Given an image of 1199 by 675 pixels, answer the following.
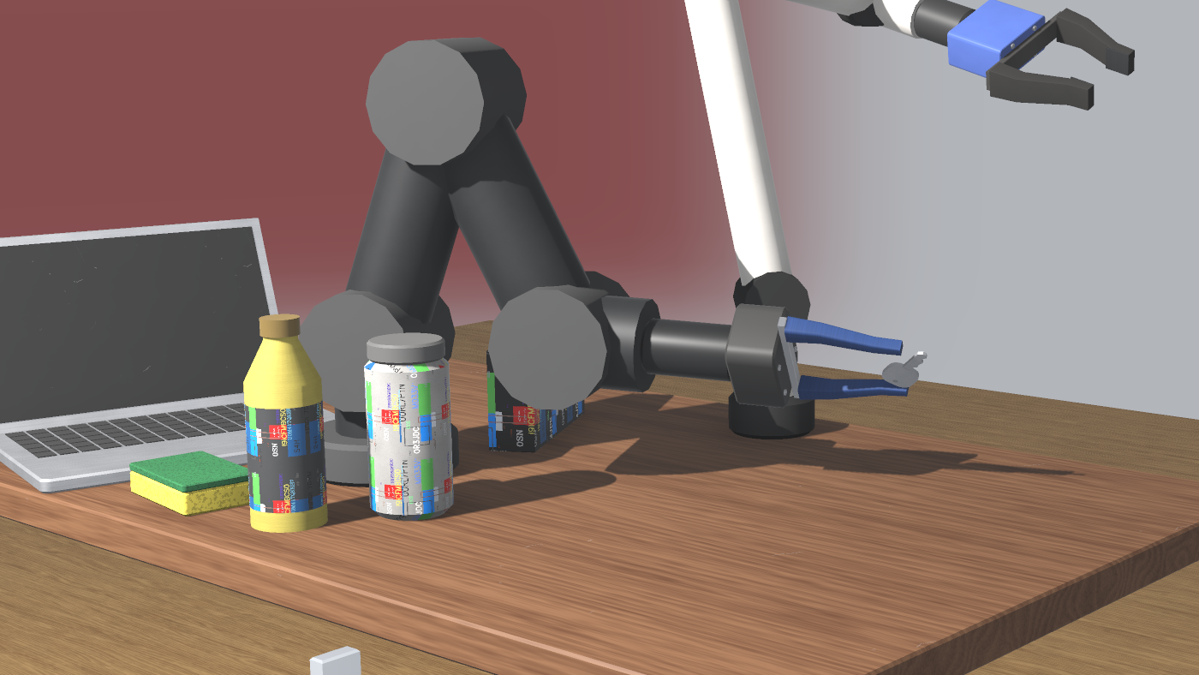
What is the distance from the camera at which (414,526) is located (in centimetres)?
144.1

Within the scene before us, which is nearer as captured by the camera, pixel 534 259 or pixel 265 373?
pixel 265 373

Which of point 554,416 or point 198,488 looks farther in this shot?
point 554,416

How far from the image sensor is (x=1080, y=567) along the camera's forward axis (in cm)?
130.5

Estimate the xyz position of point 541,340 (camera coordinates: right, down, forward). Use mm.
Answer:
(-46, 2, 1520)

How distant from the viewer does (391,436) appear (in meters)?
1.441

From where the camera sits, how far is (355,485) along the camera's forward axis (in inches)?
61.44

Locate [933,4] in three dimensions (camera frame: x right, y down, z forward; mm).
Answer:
(316, -315, 1809)

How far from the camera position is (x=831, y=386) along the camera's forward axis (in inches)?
60.07

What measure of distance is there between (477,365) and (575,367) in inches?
22.70

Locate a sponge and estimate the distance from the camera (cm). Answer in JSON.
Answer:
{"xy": [191, 482], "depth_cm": 148.3}

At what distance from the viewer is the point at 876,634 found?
1176mm

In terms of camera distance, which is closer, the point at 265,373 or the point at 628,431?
the point at 265,373

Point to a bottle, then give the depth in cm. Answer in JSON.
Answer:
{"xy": [284, 432], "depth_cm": 141.7}

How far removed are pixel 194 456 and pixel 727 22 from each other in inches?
22.93

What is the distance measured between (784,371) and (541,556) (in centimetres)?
27.2

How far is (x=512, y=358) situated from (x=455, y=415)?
31.4 centimetres

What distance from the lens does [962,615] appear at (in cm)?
120.8

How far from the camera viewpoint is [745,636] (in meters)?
1.177
